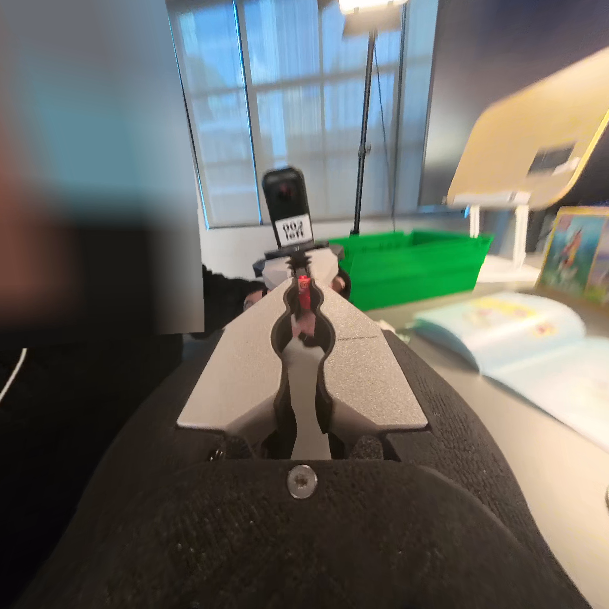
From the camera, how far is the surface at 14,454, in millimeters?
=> 155 millimeters.
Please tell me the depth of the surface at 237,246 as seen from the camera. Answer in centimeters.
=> Roughly 320.2 centimeters.
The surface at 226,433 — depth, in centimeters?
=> The camera is 6.3 centimeters from the surface at 226,433.
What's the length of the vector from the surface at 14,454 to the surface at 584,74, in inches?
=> It comes to 33.6 inches.
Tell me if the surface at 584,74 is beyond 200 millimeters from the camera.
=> Yep.
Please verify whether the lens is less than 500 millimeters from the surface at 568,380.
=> Yep.
